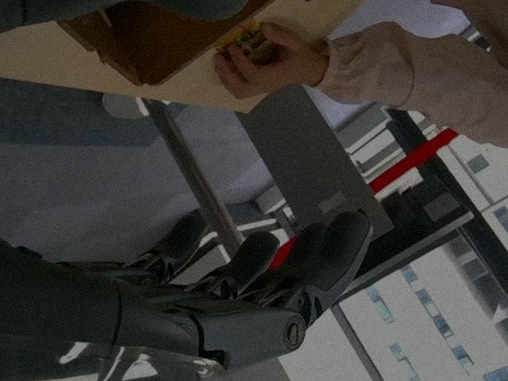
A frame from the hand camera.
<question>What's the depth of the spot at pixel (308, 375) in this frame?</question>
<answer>about 3.12 meters</answer>
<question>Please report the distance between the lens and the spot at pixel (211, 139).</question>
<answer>about 2.44 meters</answer>
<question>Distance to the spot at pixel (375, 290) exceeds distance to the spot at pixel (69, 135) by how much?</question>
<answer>about 2.14 meters</answer>
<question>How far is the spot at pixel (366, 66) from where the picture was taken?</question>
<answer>about 0.59 meters</answer>
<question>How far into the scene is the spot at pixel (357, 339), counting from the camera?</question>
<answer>about 3.87 meters</answer>
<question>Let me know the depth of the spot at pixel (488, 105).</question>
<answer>about 0.68 meters</answer>
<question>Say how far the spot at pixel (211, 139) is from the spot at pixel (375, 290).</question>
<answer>about 2.27 meters</answer>
